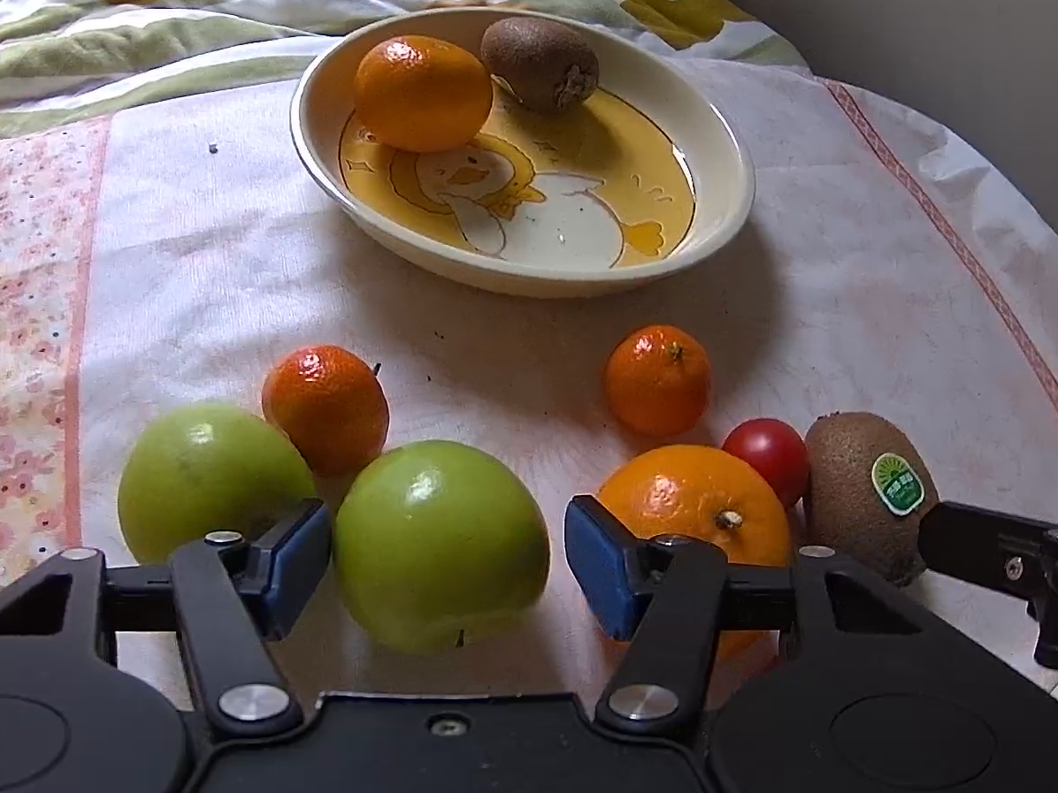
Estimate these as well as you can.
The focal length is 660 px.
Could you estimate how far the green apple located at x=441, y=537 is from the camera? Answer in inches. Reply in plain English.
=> The depth of the green apple located at x=441, y=537 is 5.0 inches.
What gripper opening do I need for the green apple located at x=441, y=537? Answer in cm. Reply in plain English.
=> The green apple located at x=441, y=537 is approximately 4.5 centimetres in width.
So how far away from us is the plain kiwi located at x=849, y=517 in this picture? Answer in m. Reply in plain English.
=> Seen from the camera, the plain kiwi located at x=849, y=517 lies at a depth of 0.175 metres.
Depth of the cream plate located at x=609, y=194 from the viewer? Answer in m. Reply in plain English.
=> Along the camera's viewing axis, the cream plate located at x=609, y=194 is 0.279 metres out.
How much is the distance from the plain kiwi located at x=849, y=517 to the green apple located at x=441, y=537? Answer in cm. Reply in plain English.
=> The straight-line distance between the plain kiwi located at x=849, y=517 and the green apple located at x=441, y=537 is 13.6 centimetres.
